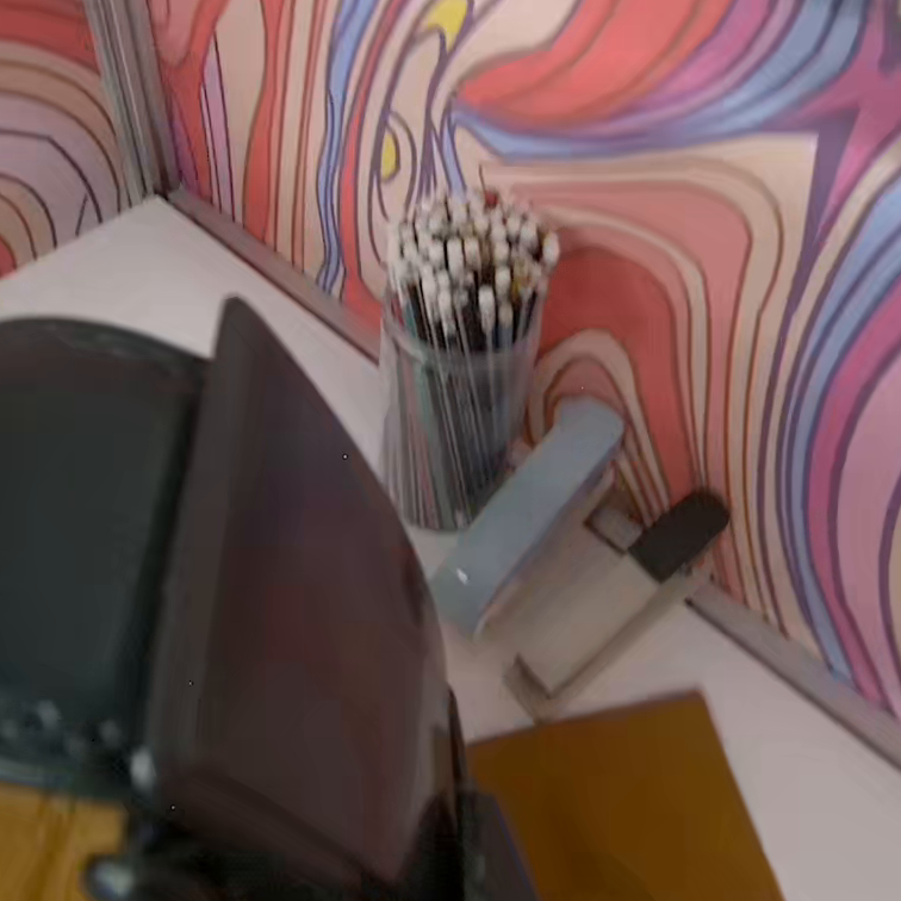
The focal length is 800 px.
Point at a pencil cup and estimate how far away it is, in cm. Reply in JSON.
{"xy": [452, 392], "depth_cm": 42.1}
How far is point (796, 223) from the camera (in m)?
0.373
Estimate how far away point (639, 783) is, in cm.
41.5
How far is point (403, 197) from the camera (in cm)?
53.9
